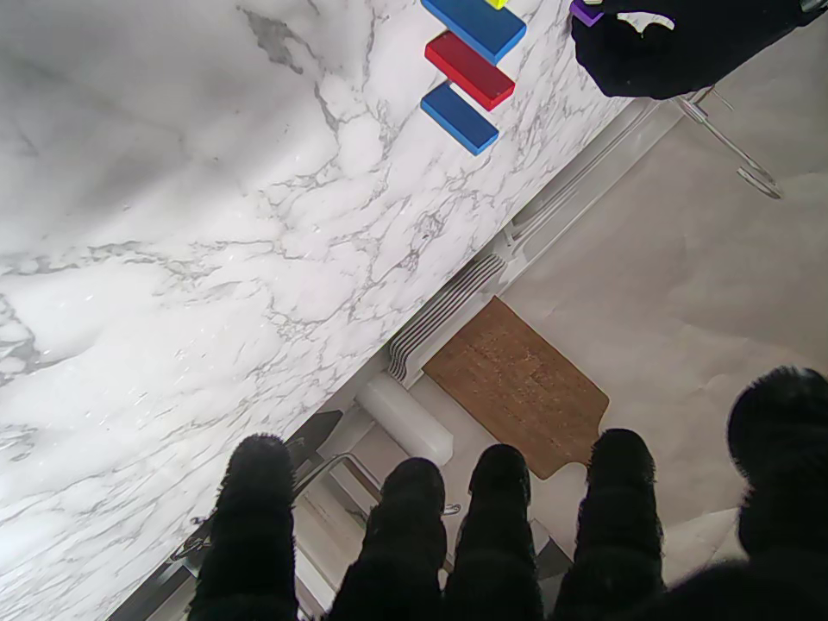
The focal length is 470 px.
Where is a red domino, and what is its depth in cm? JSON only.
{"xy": [477, 76], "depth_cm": 23.5}
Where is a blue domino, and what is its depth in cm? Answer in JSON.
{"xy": [446, 106], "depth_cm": 26.6}
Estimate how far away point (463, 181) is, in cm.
40.5
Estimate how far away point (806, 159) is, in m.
0.854
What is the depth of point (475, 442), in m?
0.731
